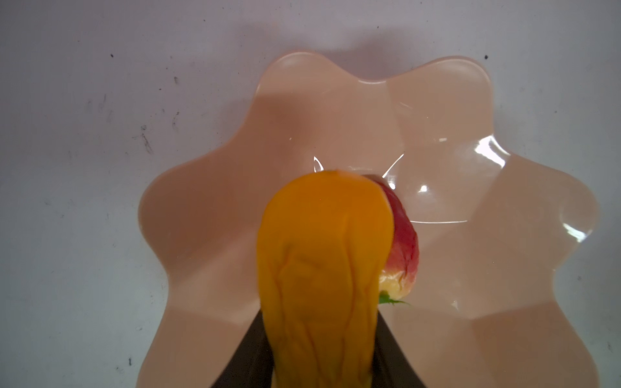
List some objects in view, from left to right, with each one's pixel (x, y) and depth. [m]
- red toy fruit: [397, 279]; 0.130 m
- pink flower-shaped bowl: [494, 225]; 0.156 m

